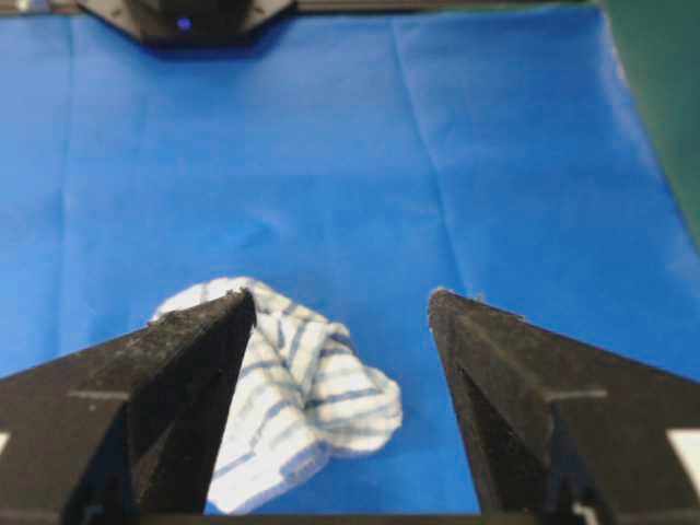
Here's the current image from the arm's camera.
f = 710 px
Along the camera's viewing axis, the towel near (287, 377) is 390 mm out.
Along the camera's viewing axis, the point at (300, 149) is 570 mm out.
Along the camera's viewing axis, the point at (559, 163) is 582 mm out.
Along the camera's viewing axis, the point at (399, 442) is 429 mm out.
Along the camera's viewing axis, the point at (345, 348) is 412 mm out.
Along the camera's viewing axis, the point at (490, 146) is 588 mm out.
The estimated depth of the point at (310, 421) from the camera is 406 mm.
